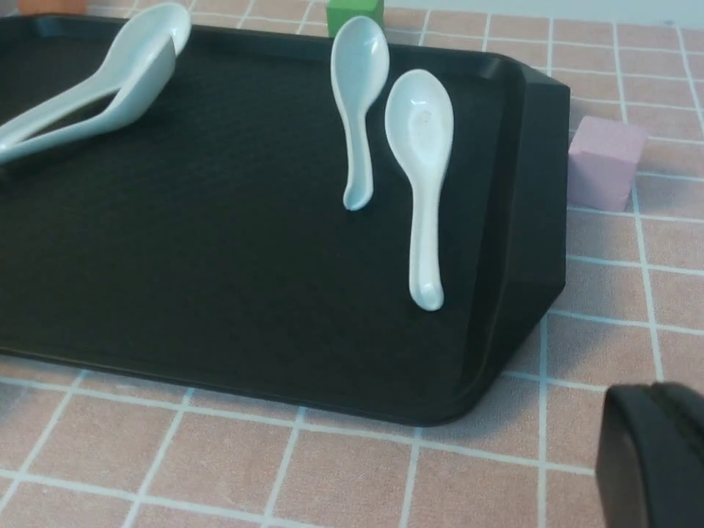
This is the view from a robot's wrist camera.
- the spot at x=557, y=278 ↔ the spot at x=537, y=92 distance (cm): 14.9
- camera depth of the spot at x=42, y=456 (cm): 26.7
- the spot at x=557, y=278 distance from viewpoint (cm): 27.8
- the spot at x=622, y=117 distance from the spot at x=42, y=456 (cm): 36.9
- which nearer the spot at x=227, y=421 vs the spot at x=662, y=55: spot at x=227, y=421
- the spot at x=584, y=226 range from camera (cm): 34.7
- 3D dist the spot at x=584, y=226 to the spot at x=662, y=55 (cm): 20.4
